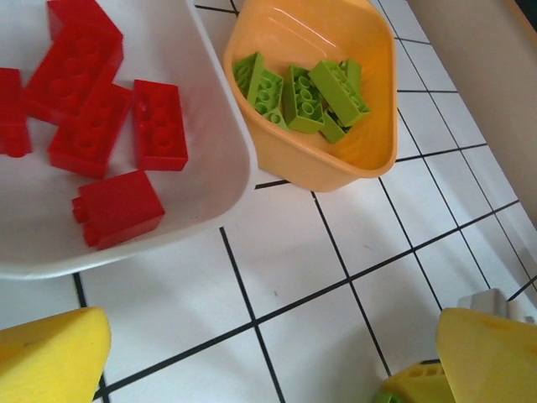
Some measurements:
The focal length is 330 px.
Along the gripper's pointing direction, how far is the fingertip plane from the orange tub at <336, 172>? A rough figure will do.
Approximately 17 centimeters.
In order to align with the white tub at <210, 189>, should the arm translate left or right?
It's left for the white tub at <210, 189>.
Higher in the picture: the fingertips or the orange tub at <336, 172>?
The orange tub at <336, 172> is higher in the picture.
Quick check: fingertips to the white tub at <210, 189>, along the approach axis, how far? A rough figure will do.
Looks like 15 centimeters.
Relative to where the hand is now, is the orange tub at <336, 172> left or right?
My answer: right.
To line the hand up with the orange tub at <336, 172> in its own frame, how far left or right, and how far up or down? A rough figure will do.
Move the gripper 5 centimeters to the right and 2 centimeters down.
